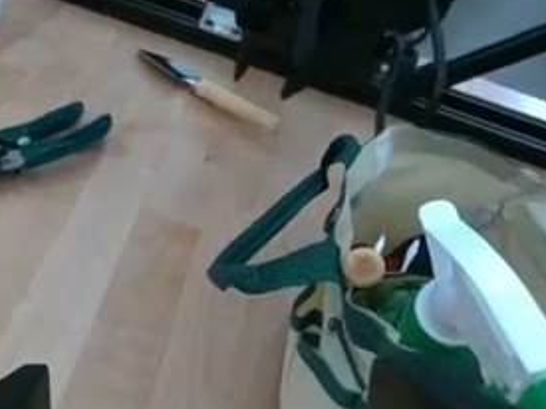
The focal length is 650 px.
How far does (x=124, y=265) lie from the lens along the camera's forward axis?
43.4 centimetres

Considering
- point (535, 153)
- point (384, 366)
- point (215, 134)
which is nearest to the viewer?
point (384, 366)

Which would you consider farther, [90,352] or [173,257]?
[173,257]

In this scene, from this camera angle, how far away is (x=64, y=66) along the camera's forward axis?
0.60 metres

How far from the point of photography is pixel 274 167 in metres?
0.59

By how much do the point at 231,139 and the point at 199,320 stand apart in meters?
0.22

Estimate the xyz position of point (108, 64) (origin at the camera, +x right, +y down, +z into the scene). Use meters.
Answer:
(-0.163, -0.138, 0.627)

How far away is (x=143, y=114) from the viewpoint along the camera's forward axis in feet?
1.91

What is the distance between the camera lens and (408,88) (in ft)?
2.40

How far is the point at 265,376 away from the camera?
0.41 meters

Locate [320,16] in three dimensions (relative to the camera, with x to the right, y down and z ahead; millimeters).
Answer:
(29, -126, 465)

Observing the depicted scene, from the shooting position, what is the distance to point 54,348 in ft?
1.19

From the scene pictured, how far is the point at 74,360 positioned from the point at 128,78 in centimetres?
33.7

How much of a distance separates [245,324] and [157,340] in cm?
6.5

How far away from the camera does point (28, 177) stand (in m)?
0.47

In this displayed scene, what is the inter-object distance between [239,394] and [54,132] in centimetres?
26.2

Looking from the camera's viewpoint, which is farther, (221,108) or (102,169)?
(221,108)

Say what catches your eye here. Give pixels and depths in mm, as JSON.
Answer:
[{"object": "shears", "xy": [16, 145], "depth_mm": 465}, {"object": "green spray bottle", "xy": [497, 312], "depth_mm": 205}]
